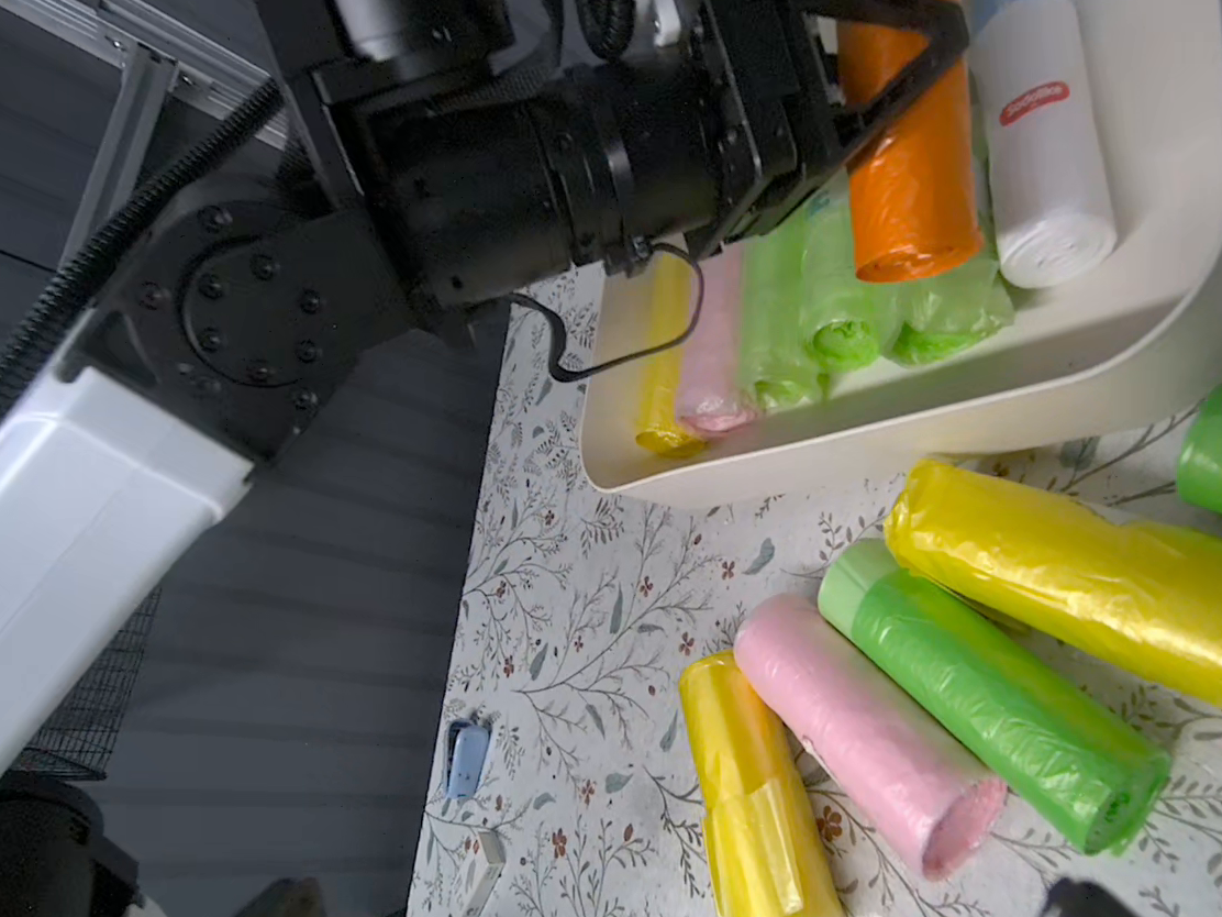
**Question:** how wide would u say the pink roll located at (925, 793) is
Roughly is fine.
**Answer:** around 2in

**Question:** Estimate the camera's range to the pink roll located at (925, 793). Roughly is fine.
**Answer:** around 11in

